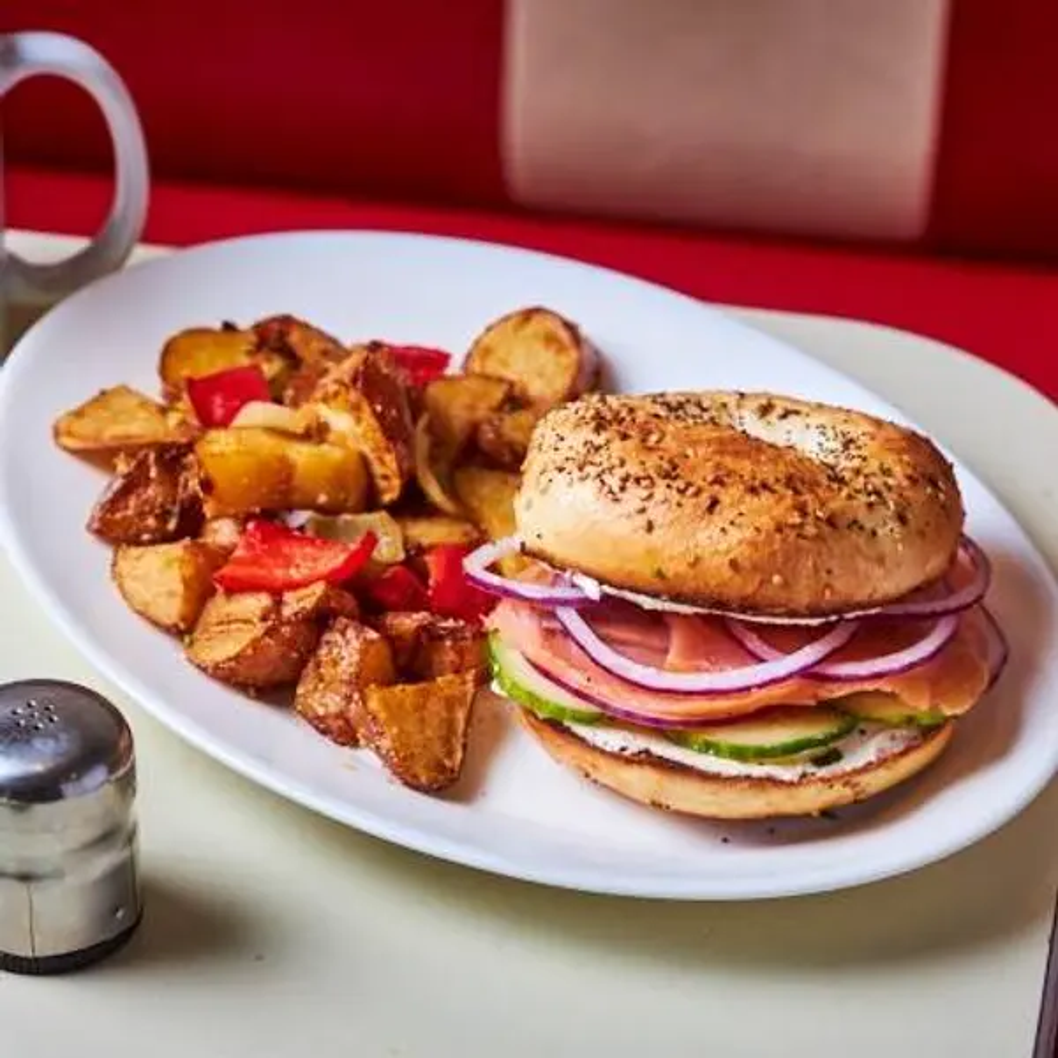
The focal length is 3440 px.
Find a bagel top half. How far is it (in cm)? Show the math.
Pixel: (737, 501)
Opposite edges: (522, 480), (963, 519)
Span in pixels = sqrt((963 - 522)**2 + (519 - 480)**2) = 443 px
Real span ~ 10.8 cm
Depth = focal length * real span / span in pixels = 3440 * 10.8 / 443 = 83.9 cm
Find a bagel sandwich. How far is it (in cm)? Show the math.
Pixel: (737, 603)
Opposite edges: (468, 561), (1002, 646)
Span in pixels = sqrt((1002 - 468)**2 + (646 - 561)**2) = 541 px
Real span ~ 13.1 cm
Depth = focal length * real span / span in pixels = 3440 * 13.1 / 541 = 83.3 cm
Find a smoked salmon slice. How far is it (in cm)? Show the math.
Pixel: (723, 653)
Opposite edges: (491, 625), (988, 674)
Span in pixels = sqrt((988 - 491)**2 + (674 - 625)**2) = 499 px
Real span ~ 12.2 cm
Depth = focal length * real span / span in pixels = 3440 * 12.2 / 499 = 84.1 cm
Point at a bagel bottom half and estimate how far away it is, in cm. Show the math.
Pixel: (730, 790)
Opposite edges: (551, 755), (931, 762)
Span in pixels = sqrt((931 - 551)**2 + (762 - 755)**2) = 380 px
Real span ~ 9.1 cm
Depth = focal length * real span / span in pixels = 3440 * 9.1 / 380 = 82.4 cm
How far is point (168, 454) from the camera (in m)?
0.937
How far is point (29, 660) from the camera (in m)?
0.906
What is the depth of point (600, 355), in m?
1.052
